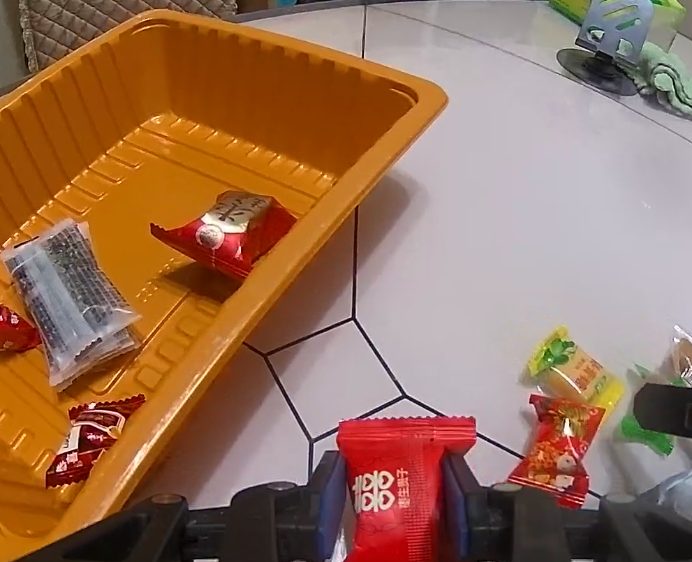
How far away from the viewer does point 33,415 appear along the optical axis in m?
0.193

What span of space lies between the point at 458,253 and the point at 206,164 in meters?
0.156

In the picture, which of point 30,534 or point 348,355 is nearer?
point 30,534

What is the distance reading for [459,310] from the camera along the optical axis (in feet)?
0.814

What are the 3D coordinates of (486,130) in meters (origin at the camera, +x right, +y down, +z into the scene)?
(0.098, -0.109, 0.352)

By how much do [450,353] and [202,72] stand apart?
22.8cm

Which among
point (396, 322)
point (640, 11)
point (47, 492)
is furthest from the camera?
point (640, 11)

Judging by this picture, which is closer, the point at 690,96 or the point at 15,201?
the point at 15,201

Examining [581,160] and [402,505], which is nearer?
[402,505]

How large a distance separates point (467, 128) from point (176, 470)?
288 millimetres

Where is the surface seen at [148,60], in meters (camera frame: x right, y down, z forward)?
(-0.132, -0.147, 0.305)

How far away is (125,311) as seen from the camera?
0.210m

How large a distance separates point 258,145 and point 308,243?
6.20 inches

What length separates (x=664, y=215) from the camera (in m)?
0.315

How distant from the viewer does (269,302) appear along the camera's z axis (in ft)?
0.529

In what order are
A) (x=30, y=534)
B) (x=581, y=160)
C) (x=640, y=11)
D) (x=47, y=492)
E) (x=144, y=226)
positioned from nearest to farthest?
(x=30, y=534) → (x=47, y=492) → (x=144, y=226) → (x=581, y=160) → (x=640, y=11)

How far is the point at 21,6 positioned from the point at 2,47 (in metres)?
0.320

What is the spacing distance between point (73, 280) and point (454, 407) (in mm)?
179

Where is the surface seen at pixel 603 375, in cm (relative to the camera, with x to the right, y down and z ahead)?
(11.8, 4.2, 21.5)

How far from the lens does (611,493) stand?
191mm

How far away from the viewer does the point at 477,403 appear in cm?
21.7

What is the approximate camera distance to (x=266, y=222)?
234 mm

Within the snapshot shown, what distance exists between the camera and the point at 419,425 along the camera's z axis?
152 millimetres
